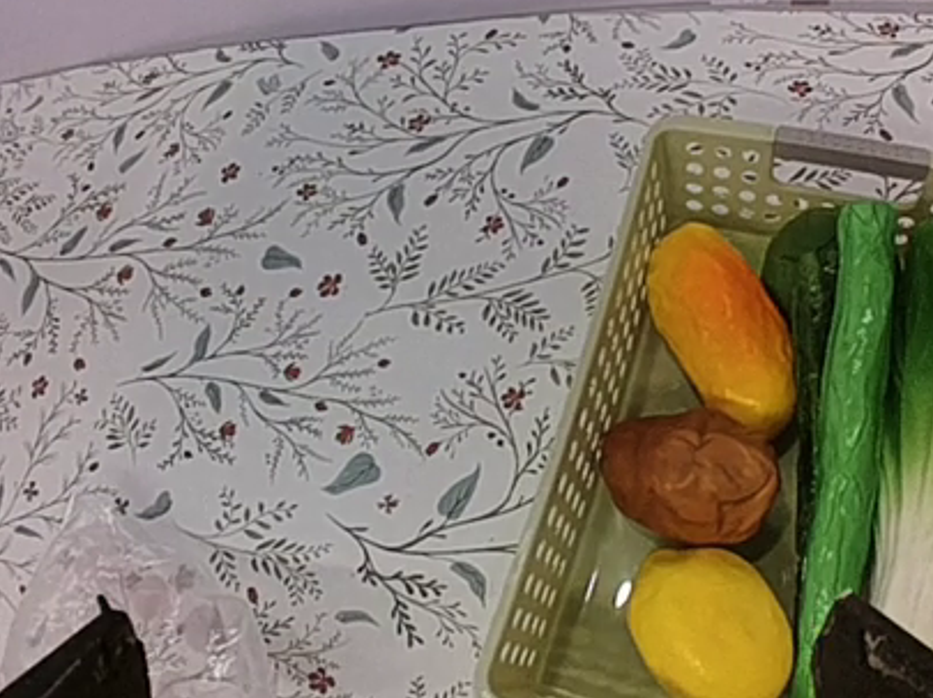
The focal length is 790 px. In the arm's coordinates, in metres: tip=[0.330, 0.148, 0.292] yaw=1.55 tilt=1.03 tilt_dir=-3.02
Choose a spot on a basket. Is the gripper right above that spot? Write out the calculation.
Basket: pixel (565, 680)
Spot straight below the gripper: (622, 686)
Error right in the image ≈ -0.026 m
Error up in the image ≈ 0.004 m
Image right, in the arm's axes = (cos(yaw), sin(yaw)) = (cos(1.55), sin(1.55)) = (0.021, 1.000)
Image up, in the arm's axes = (-sin(yaw), cos(yaw)) = (-1.000, 0.021)
Move = error right * image right + error up * image up = -0.026 * (0.021, 1.000) + 0.004 * (-1.000, 0.021) = (-0.005, -0.026) m
Target = tip + move = (0.330, 0.148) + (-0.005, -0.026) = (0.325, 0.122) m
Distance to move = sqrt((-0.005)^2 + (-0.026)^2) = 0.026 m
Lined up (within 0.02 m)? 0.026 >= 0.02, so no
